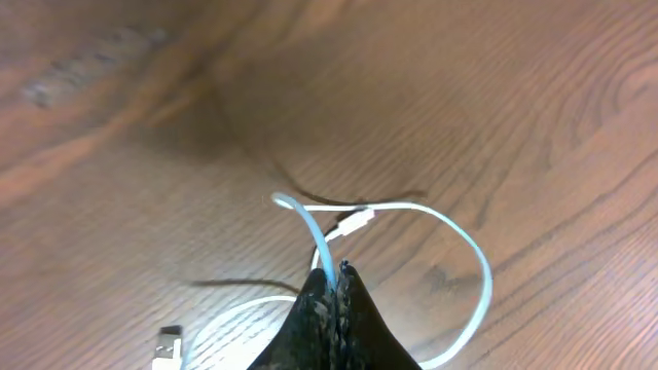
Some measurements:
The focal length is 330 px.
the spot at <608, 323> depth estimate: 0.270 m
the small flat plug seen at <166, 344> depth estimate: 0.193 m
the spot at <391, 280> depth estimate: 0.225 m
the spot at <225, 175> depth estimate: 0.201 m
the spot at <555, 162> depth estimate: 0.258 m
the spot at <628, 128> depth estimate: 0.274 m
